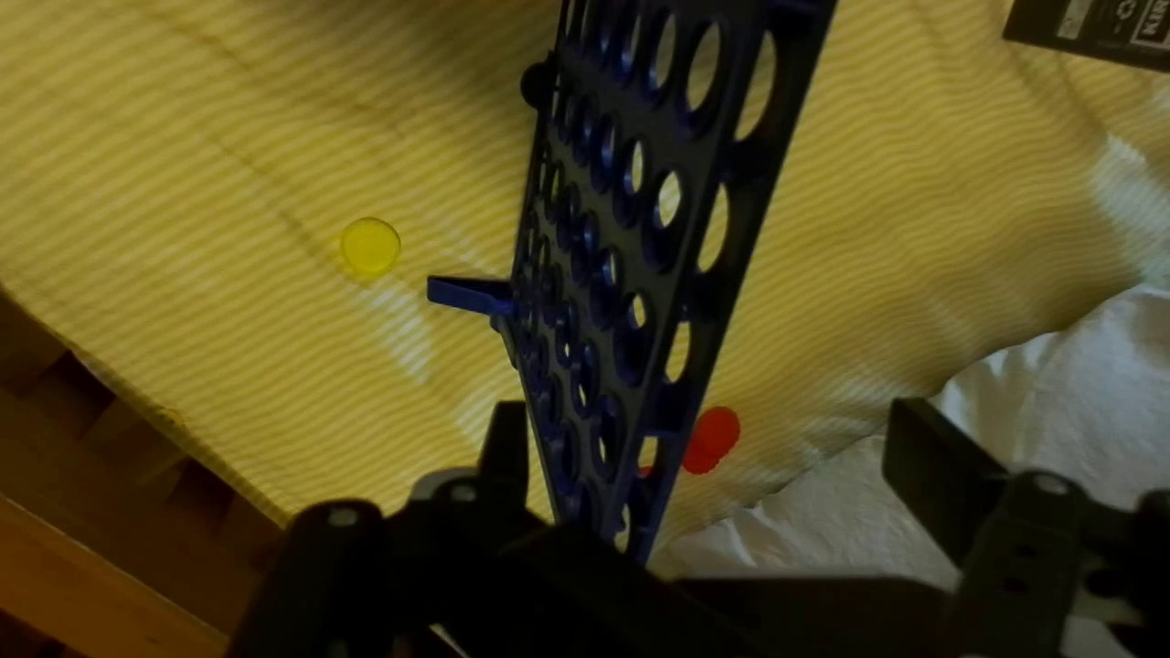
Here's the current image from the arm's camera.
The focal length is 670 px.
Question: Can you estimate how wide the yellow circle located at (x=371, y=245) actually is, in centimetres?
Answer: 3.2 centimetres

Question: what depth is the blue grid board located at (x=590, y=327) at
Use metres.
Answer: 0.223 metres

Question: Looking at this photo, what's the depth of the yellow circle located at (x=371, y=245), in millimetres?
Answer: 380 millimetres

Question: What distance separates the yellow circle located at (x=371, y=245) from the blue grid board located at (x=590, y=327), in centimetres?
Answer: 20.5 centimetres

